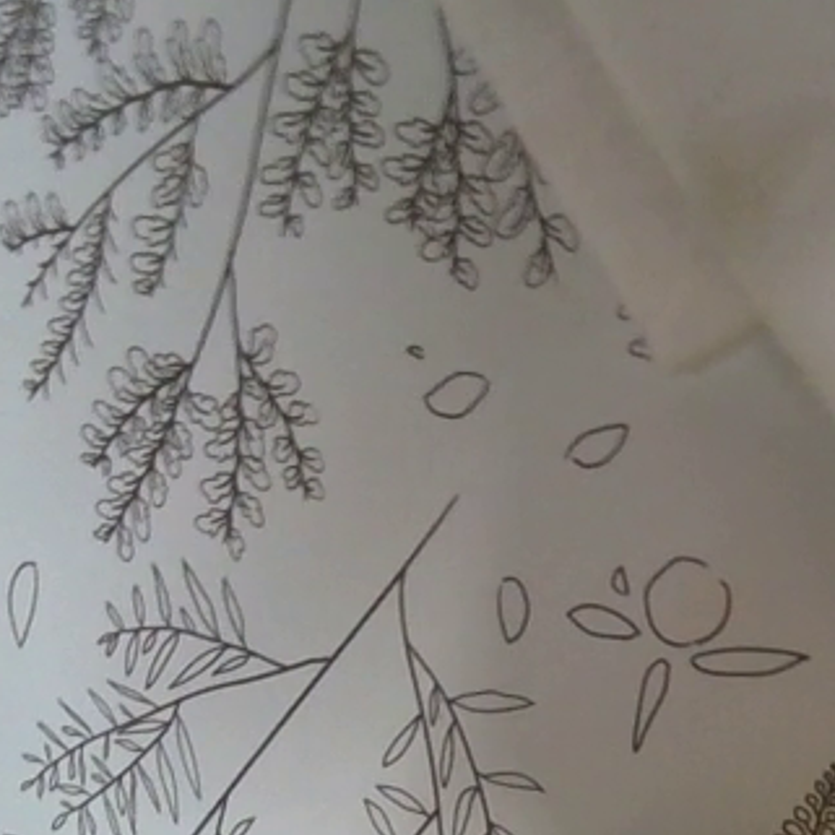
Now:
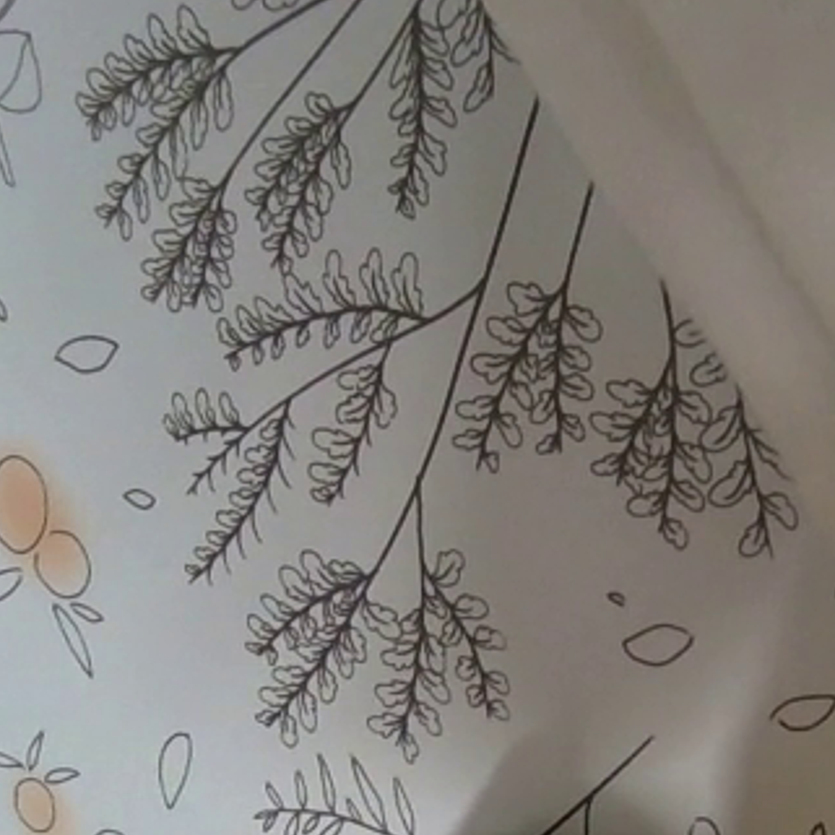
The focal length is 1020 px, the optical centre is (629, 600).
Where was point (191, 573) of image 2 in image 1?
[29, 389]
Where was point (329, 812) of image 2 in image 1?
[165, 626]
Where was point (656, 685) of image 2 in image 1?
[458, 439]
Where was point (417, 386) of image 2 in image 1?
[225, 157]
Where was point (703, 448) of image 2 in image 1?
[487, 179]
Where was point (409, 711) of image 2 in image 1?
[233, 504]
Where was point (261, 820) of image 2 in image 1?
[104, 645]
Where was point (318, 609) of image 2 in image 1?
[146, 408]
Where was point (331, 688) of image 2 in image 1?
[161, 490]
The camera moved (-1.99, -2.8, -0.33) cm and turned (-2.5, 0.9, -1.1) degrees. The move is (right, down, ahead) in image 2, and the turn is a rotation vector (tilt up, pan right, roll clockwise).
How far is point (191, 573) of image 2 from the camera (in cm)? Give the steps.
Same point in image 1: (29, 389)
Lens distortion: small
With the camera's turn undone = (29, 389) rotated by (2.5, -0.9, 1.1) degrees = (6, 328)
Shift in y = 328 - 573 = -245 px
Pixels from centre = 328 - 600 = -272 px
Depth = (focal length * move down - pixels from centre * move ahead) / shift = (1020 * (-2.8) - (-272) * (-0.33)) / (-245) = (-2856 - 89.76) / (-245) = -2945.76 / (-245) = 12.0 cm
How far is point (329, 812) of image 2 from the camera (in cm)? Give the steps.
Same point in image 1: (165, 626)
Lens distortion: small
With the camera's turn undone = (165, 626) rotated by (2.5, -0.9, 1.1) degrees = (146, 572)
Shift in y = 572 - 812 = -240 px
Pixels from centre = 572 - 600 = -28 px
Depth = (focal length * move down - pixels from centre * move ahead) / shift = (1020 * (-2.8) - (-28) * (-0.33)) / (-240) = (-2856 - 9.24) / (-240) = -2865.24 / (-240) = 11.9 cm
